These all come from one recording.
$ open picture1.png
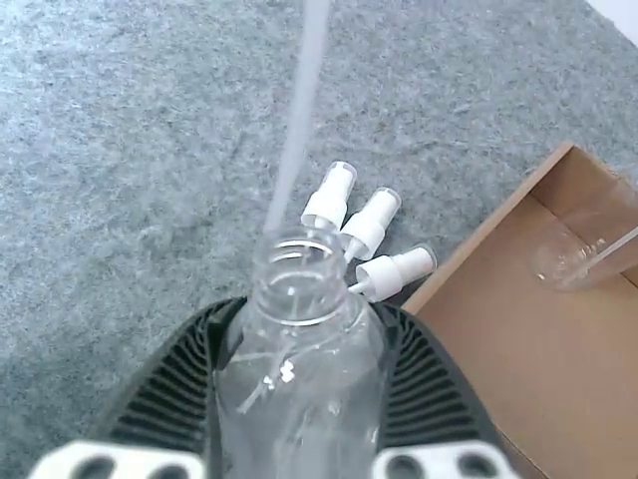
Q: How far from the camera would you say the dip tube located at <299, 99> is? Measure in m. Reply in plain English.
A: I'd estimate 0.303 m.
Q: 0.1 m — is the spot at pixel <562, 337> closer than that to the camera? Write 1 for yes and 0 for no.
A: 0
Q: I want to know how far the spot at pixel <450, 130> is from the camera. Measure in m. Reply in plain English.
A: 0.310 m.
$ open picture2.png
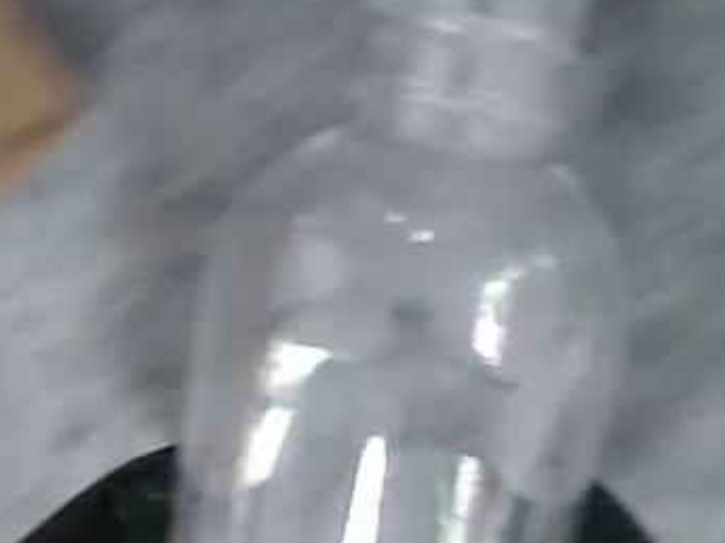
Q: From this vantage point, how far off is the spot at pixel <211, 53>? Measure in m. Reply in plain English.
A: It's 0.109 m away.
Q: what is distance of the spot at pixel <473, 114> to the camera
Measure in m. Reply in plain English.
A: About 0.101 m from the camera.
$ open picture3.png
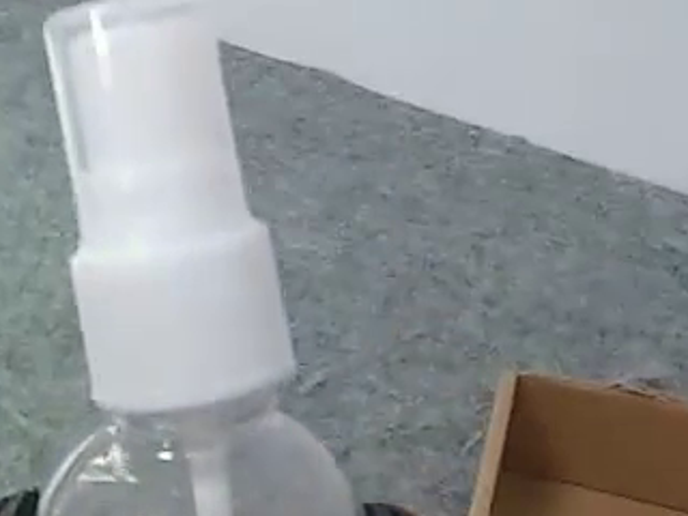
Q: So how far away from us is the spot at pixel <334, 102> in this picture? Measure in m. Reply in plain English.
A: 0.599 m from the camera.
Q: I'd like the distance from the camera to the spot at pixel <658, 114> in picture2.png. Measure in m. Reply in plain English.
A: Roughly 0.108 m.
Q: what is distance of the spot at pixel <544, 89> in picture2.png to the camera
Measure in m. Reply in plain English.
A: Close to 0.103 m.
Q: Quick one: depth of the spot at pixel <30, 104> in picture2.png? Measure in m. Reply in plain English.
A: Maybe 0.103 m.
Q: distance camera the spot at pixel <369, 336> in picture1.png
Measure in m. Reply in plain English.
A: The camera is 0.116 m from the spot at pixel <369, 336> in picture1.png.
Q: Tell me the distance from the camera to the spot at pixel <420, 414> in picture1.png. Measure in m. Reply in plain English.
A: 0.089 m.
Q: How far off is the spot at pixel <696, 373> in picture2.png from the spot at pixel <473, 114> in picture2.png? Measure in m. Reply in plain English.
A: Roughly 0.043 m in a straight line.
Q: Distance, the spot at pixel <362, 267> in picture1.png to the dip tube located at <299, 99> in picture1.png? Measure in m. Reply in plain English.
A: About 0.133 m, straight-line.
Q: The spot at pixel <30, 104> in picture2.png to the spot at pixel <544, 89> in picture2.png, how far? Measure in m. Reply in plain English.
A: I'd say 0.055 m.
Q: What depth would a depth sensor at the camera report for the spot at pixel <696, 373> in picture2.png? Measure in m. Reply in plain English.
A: Approximately 0.116 m.
